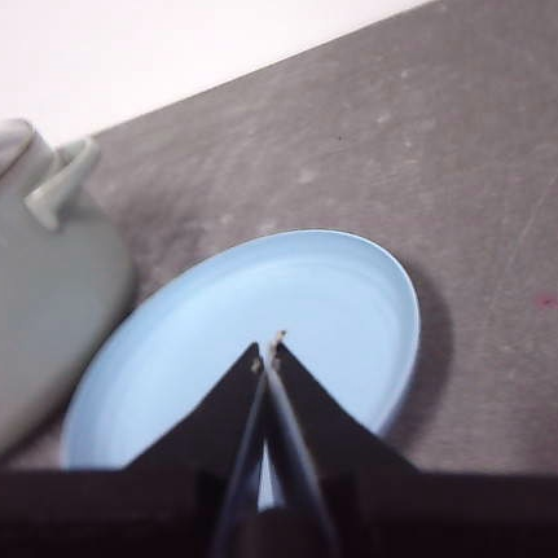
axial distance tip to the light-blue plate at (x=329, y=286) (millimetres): 195
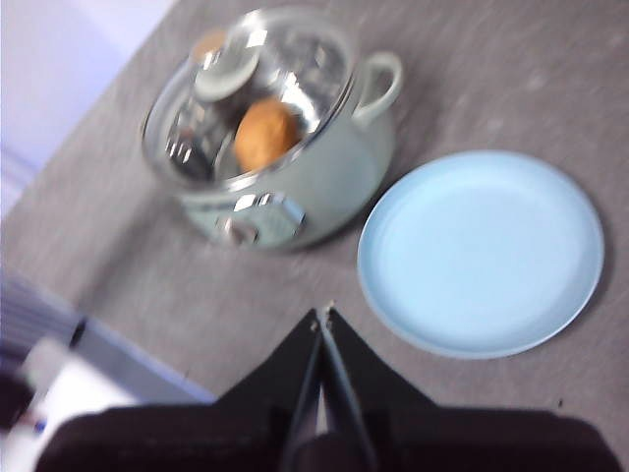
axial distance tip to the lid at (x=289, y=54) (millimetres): 411
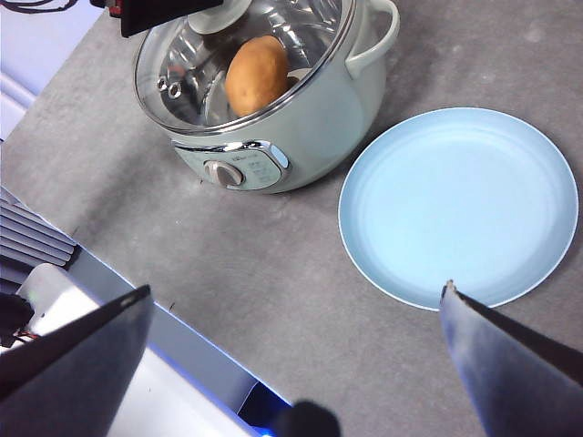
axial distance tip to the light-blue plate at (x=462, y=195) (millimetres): 252
